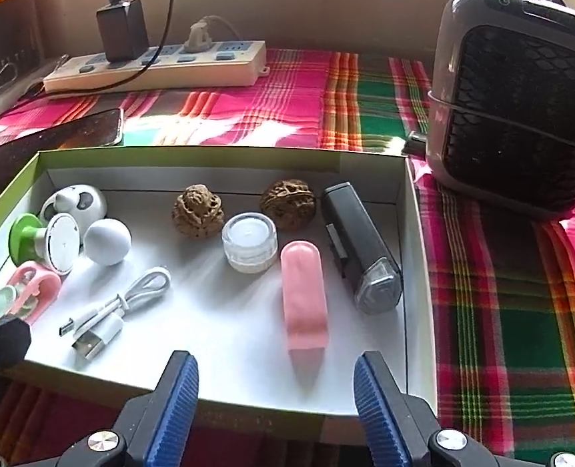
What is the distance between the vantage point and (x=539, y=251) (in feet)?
0.703

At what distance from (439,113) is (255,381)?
0.586 ft

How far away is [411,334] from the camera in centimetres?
16.8

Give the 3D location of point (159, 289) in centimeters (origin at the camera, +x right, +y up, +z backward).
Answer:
(-6.3, -2.7, -19.4)

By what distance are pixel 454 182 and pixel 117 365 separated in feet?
0.701

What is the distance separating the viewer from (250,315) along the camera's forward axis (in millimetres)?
187

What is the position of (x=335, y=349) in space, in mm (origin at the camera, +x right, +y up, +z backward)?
(21, -50, -173)

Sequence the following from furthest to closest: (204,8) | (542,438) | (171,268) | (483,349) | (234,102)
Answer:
(204,8) → (234,102) → (171,268) → (483,349) → (542,438)

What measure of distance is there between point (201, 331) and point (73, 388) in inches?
2.53

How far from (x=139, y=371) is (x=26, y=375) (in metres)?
0.052

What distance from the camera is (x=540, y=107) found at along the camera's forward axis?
0.604 ft

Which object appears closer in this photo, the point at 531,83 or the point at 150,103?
the point at 531,83

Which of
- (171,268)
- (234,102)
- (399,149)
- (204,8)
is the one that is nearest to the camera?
(171,268)

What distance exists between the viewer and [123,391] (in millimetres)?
131

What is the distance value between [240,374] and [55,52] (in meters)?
0.629

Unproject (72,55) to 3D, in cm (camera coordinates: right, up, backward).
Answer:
(-34.3, 29.5, -55.5)

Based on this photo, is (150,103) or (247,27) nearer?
(150,103)

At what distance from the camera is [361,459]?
138 millimetres

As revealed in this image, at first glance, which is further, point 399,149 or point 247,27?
point 247,27

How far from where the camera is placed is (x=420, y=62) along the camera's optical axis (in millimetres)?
438

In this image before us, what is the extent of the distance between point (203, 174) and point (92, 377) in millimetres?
144

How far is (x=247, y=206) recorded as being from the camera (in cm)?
23.9

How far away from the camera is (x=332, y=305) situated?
190mm
